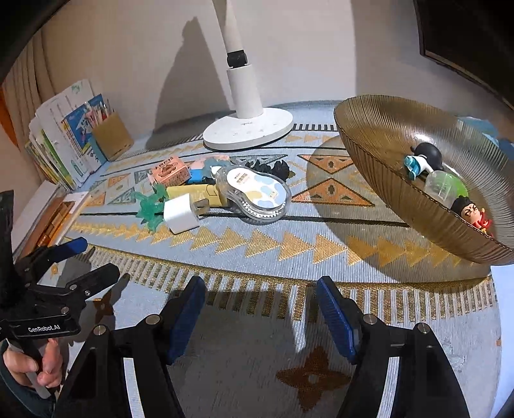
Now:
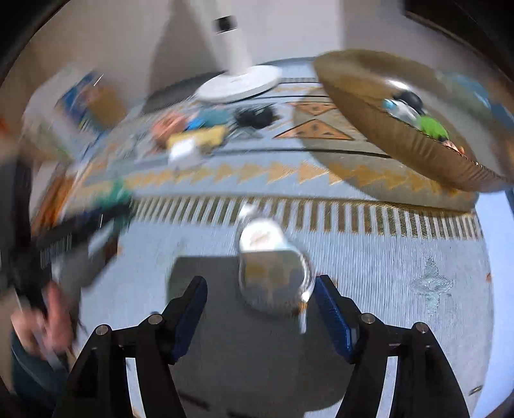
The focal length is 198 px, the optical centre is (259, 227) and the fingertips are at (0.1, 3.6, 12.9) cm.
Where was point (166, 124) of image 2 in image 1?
[167, 171]
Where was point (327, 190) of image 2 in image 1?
[345, 272]
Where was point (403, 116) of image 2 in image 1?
[424, 174]
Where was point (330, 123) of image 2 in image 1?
[348, 184]
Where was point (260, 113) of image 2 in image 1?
[270, 168]
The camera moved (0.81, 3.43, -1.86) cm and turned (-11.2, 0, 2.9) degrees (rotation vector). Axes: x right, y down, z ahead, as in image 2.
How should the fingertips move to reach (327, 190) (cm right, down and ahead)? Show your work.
In image 1: (345, 272)
Lens distortion: too large to triangulate
Estimated depth ~ 15.5 cm
Right of the camera ~ 5.6 cm
Down from the camera ~ -3.1 cm
From the fingertips = (right, down, depth) - fingertips = (5.6, -3.1, 15.5) - (0.1, 3.6, 12.9) = (5.5, -6.7, 2.6) cm
If I closed now, would that point be between the fingertips? no
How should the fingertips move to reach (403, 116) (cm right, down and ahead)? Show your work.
In image 1: (424, 174)
Lens distortion: noticeable, but triangulation still works here
Corrected for the turn = (424, 174) rotated by (11.2, 0, -2.9) degrees = (433, 120)
Shift in x = 433 - 403 = 30 px
Pixels from centre = 433 - 259 = 174 px
Depth = (focal length * move right - pixels from centre * move ahead) / shift = (198 * 0.81 - 174 * (-1.86)) / 30 = (160.38 - (-323.64)) / 30 = 484.02 / 30 = 16.1 cm
Right of the camera ~ 17.3 cm
Down from the camera ~ -13.3 cm
From the fingertips = (right, down, depth) - fingertips = (17.3, -13.3, 16.1) - (0.1, 3.6, 12.9) = (17.2, -16.9, 3.2) cm
If I closed now, would that point be between the fingertips? no
